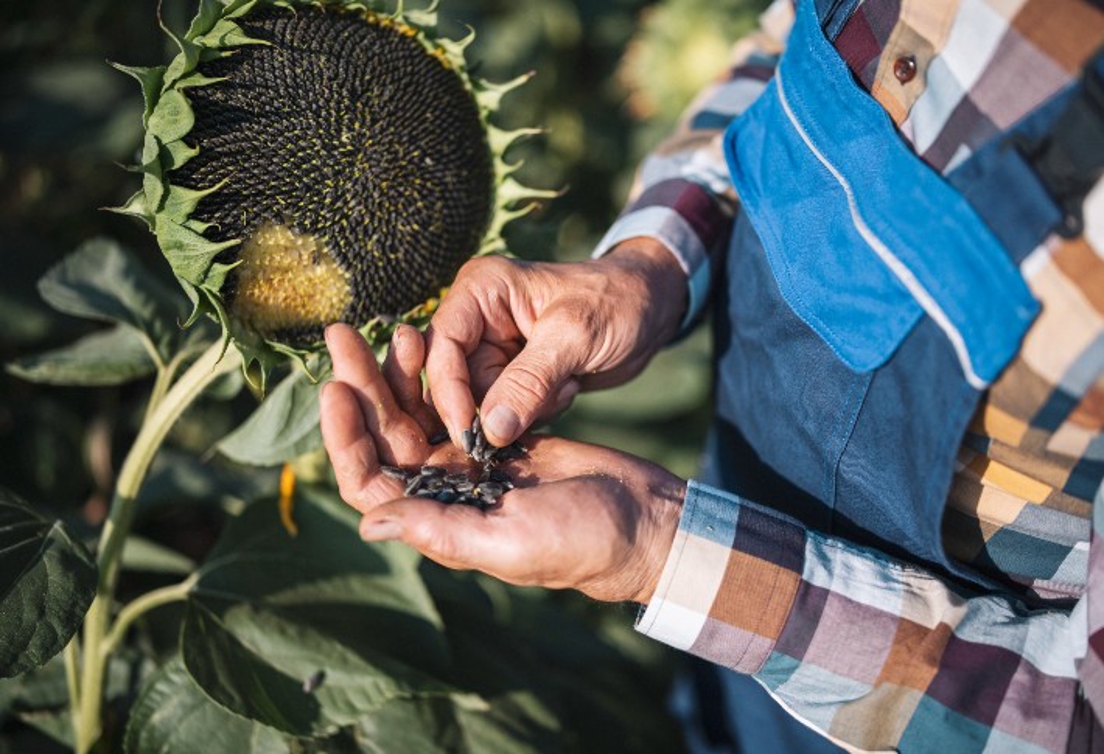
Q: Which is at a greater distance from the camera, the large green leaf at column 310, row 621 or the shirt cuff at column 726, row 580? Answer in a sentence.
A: When the large green leaf at column 310, row 621 and the shirt cuff at column 726, row 580 are compared by camera distance, the farther is the large green leaf.
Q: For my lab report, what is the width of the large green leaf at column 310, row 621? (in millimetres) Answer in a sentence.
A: Side to side, the width of the large green leaf at column 310, row 621 is about 146 millimeters.
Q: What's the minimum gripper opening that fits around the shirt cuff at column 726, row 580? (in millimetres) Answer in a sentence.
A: To grasp the shirt cuff at column 726, row 580, the gripper must open about 66 millimeters.
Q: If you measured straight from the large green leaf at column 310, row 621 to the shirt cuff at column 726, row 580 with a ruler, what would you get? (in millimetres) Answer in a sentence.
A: In the real scene, the large green leaf at column 310, row 621 and the shirt cuff at column 726, row 580 are separated by 278 millimeters, point to point.
